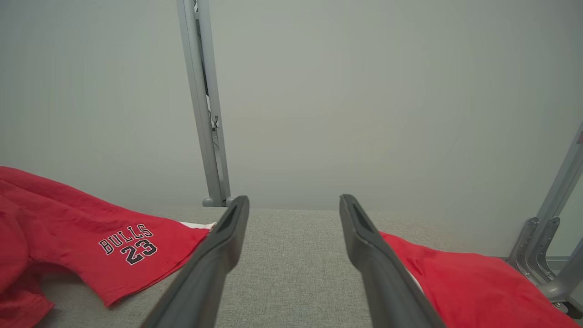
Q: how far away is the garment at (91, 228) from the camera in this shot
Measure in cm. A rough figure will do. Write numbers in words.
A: twenty-eight centimetres
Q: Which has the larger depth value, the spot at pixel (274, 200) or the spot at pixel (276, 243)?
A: the spot at pixel (274, 200)
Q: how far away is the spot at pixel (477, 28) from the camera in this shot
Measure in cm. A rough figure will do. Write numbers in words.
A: forty-eight centimetres
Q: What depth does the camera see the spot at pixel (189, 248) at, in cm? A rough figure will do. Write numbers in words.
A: twenty-nine centimetres
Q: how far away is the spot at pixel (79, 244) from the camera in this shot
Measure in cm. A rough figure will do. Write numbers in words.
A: twenty-five centimetres
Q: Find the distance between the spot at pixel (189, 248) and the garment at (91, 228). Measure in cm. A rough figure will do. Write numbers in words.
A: twelve centimetres
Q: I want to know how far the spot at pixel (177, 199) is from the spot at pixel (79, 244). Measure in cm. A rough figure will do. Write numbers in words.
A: forty-nine centimetres
